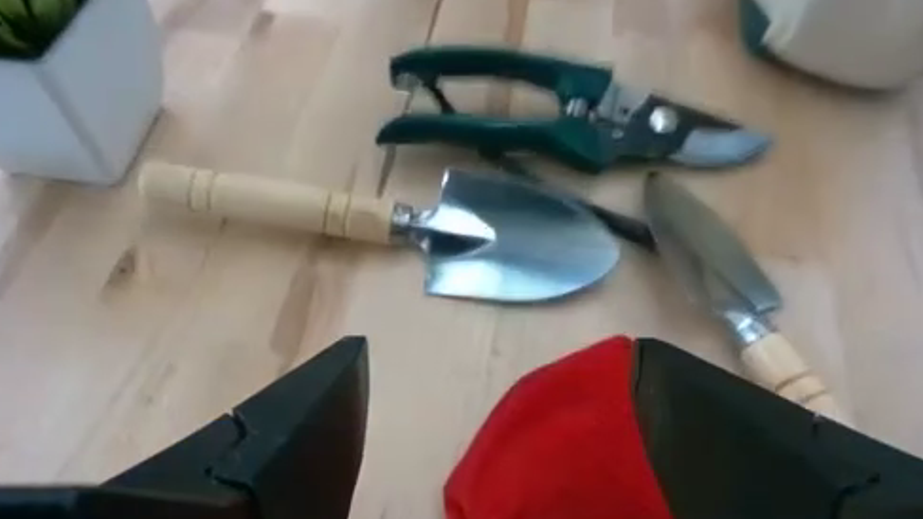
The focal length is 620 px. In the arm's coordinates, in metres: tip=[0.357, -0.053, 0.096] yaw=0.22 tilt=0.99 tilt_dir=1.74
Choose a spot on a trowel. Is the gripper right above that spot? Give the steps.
Trowel: pixel (461, 235)
Spot straight below the gripper: (466, 480)
Error right in the picture: about 0.001 m
Error up in the picture: about 0.093 m
Picture right, in the arm's axes = (cos(yaw), sin(yaw)) = (cos(0.22), sin(0.22)) = (0.976, 0.218)
Picture up, in the arm's axes = (-sin(yaw), cos(yaw)) = (-0.218, 0.976)
Move = error right * picture right + error up * picture up = 0.001 * (0.976, 0.218) + 0.093 * (-0.218, 0.976) = (-0.019, 0.091) m
Goal = tip + move = (0.357, -0.053) + (-0.019, 0.091) = (0.338, 0.038) m
Length of the move = sqrt((-0.019)^2 + 0.091^2) = 0.093 m
Lined up (within 0.02 m)? 0.093 >= 0.02, so no
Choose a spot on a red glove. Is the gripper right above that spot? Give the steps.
Red glove: pixel (573, 476)
Spot straight below the gripper: (466, 480)
Error right in the picture: about 0.026 m
Error up in the picture: about -0.003 m
Picture right, in the arm's axes = (cos(yaw), sin(yaw)) = (cos(0.22), sin(0.22)) = (0.976, 0.218)
Picture up, in the arm's axes = (-sin(yaw), cos(yaw)) = (-0.218, 0.976)
Move = error right * picture right + error up * picture up = 0.026 * (0.976, 0.218) + (-0.003) * (-0.218, 0.976) = (0.026, 0.003) m
Goal = tip + move = (0.357, -0.053) + (0.026, 0.003) = (0.383, -0.050) m
Length of the move = sqrt(0.026^2 + 0.003^2) = 0.026 m
Lined up (within 0.02 m)? 0.026 >= 0.02, so no
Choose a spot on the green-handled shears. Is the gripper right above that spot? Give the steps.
Green-handled shears: pixel (580, 143)
Spot straight below the gripper: (466, 480)
Error right in the picture: about 0.050 m
Error up in the picture: about 0.135 m
Picture right, in the arm's axes = (cos(yaw), sin(yaw)) = (cos(0.22), sin(0.22)) = (0.976, 0.218)
Picture up, in the arm's axes = (-sin(yaw), cos(yaw)) = (-0.218, 0.976)
Move = error right * picture right + error up * picture up = 0.050 * (0.976, 0.218) + 0.135 * (-0.218, 0.976) = (0.019, 0.143) m
Goal = tip + move = (0.357, -0.053) + (0.019, 0.143) = (0.376, 0.090) m
Length of the move = sqrt(0.019^2 + 0.143^2) = 0.144 m
Lined up (within 0.02 m)? 0.144 >= 0.02, so no
